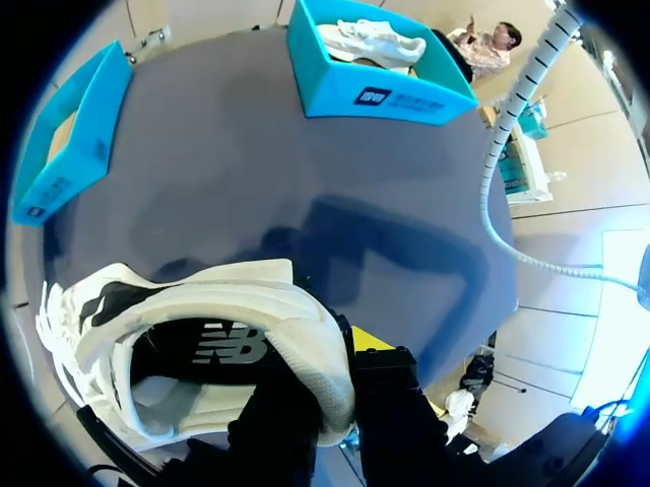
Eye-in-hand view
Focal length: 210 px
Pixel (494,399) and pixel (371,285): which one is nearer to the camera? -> pixel (371,285)
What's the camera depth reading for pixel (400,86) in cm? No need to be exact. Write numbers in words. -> twenty-seven centimetres
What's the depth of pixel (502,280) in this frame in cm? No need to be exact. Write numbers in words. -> fifty-five centimetres
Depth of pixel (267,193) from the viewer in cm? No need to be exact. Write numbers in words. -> thirty-one centimetres
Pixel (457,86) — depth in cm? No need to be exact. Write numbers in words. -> thirty-five centimetres
